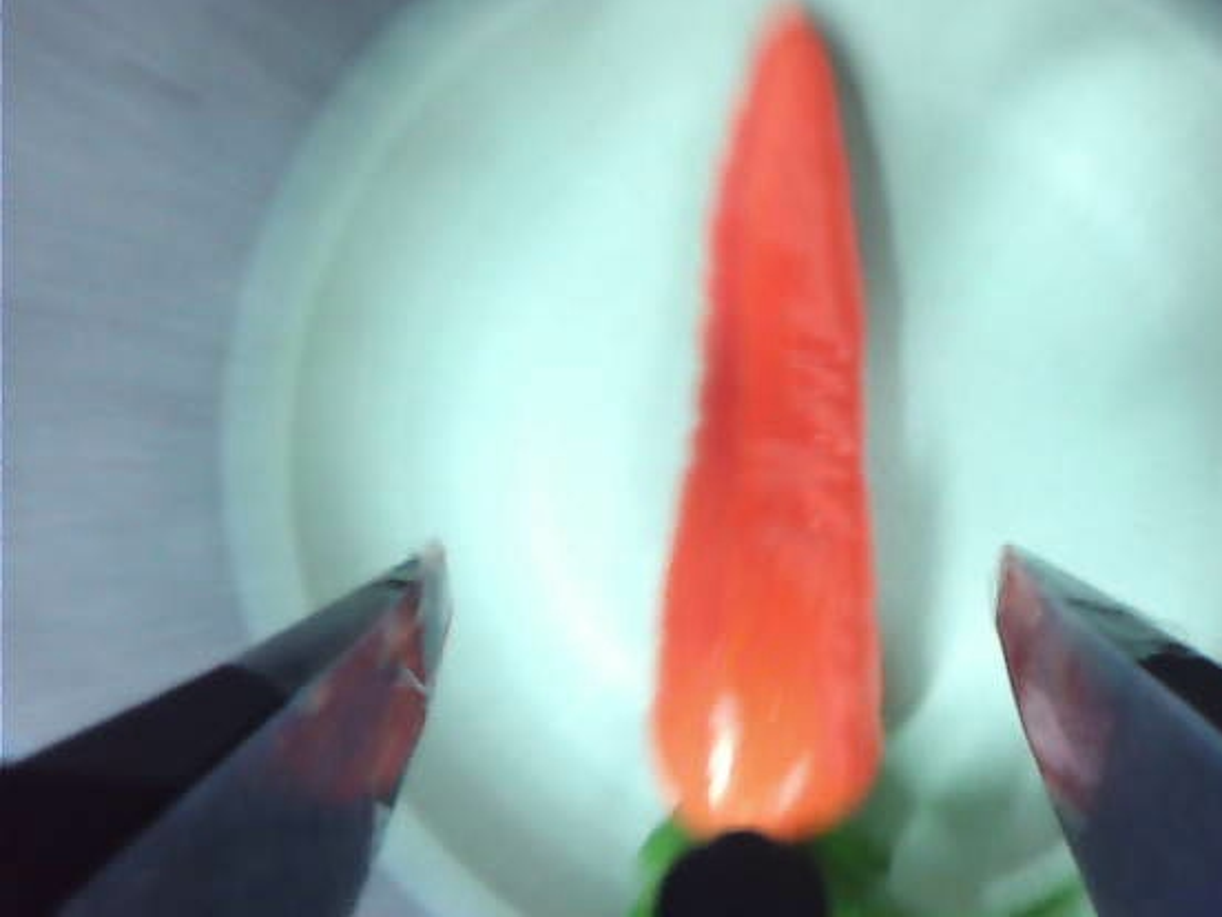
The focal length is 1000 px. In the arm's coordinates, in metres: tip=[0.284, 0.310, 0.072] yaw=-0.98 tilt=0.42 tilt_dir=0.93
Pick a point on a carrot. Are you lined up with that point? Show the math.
Carrot: pixel (769, 645)
Going straight down, the gripper lands at: (749, 546)
Gap right in the image ≈ 0.004 m
Gap up in the image ≈ -0.016 m
Image right, in the arm's axes = (cos(yaw), sin(yaw)) = (cos(-0.98), sin(-0.98)) = (0.557, -0.830)
Image up, in the arm's axes = (-sin(yaw), cos(yaw)) = (0.830, 0.557)
Move = gap right × image right + gap up × image up = 0.004 × (0.557, -0.830) + (-0.016) × (0.830, 0.557) = (-0.011, -0.012) m
Target = tip + move = (0.284, 0.310) + (-0.011, -0.012) = (0.273, 0.298) m
Distance to move = √((-0.011)² + (-0.012)²) = 0.016 m
Lined up (within 0.02 m)? 0.016 < 0.02, so yes
